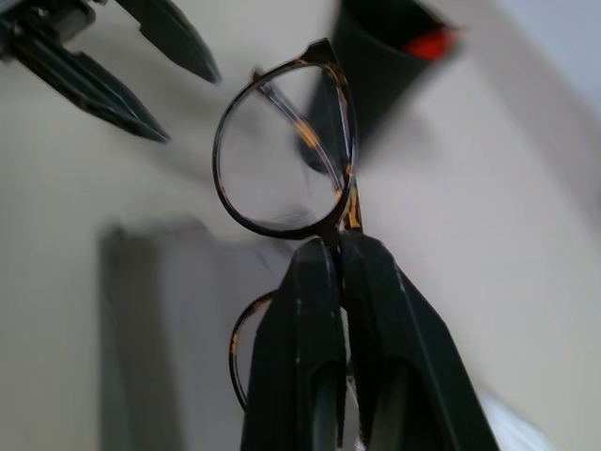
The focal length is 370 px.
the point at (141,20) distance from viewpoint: 0.20 meters.
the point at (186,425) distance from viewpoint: 0.18 meters.
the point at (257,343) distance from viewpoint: 0.06 meters.
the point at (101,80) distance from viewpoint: 0.20 meters.
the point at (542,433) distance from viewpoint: 0.23 meters.
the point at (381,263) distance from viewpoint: 0.08 meters.
